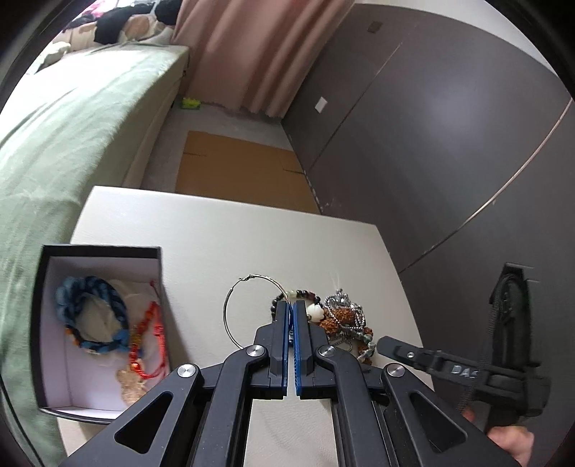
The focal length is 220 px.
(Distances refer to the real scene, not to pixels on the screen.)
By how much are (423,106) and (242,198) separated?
79.0 cm

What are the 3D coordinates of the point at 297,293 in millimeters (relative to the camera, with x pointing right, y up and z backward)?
(8, -45, -223)

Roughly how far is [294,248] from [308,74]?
4.861ft

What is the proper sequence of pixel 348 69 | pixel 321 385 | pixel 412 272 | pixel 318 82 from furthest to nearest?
pixel 318 82, pixel 348 69, pixel 412 272, pixel 321 385

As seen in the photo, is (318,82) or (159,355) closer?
(159,355)

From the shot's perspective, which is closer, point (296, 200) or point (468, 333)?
point (468, 333)

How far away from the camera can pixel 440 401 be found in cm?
4.5

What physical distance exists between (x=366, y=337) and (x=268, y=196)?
832 mm

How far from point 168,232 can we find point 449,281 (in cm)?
65.7

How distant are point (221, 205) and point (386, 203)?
2.106 ft

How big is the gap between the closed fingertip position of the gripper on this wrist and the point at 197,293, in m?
0.10

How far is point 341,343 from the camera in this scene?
0.708 feet

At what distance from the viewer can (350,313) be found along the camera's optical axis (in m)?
0.22

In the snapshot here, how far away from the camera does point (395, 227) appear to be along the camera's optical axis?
68.6 centimetres

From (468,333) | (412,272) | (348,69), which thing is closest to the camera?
(468,333)

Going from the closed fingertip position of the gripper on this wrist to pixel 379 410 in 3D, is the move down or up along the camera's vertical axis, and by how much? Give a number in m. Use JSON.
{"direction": "down", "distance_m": 0.021}

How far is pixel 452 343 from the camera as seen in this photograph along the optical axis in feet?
1.52

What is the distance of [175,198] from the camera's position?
222 millimetres

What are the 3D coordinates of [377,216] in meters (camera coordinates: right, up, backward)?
(0.318, 0.120, -0.756)

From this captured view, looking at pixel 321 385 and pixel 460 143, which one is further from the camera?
pixel 460 143

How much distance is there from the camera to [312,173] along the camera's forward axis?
3.665 ft

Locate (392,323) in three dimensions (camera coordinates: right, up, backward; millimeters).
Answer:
(138, -99, -262)

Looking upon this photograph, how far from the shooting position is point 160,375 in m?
0.12

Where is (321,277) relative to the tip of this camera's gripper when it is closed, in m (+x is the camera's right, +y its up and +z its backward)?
(0.038, 0.003, -0.124)

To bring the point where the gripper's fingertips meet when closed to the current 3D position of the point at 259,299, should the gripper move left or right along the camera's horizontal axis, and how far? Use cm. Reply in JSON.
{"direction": "left", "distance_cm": 2.8}

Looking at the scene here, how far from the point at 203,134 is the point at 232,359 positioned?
1238 millimetres

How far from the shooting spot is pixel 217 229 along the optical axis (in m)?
0.23
